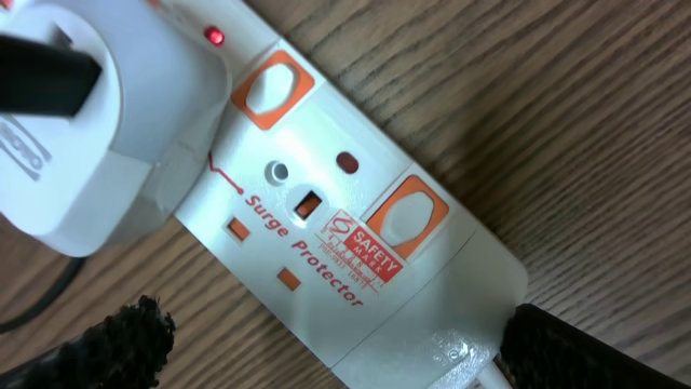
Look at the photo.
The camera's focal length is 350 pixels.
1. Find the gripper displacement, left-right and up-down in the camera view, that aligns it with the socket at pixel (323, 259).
Left by 0.2 inches, then up by 0.4 inches.
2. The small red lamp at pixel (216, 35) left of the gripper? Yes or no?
Yes.
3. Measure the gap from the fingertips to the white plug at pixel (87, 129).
3.0 inches.
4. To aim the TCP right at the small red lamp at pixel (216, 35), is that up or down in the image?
Up.
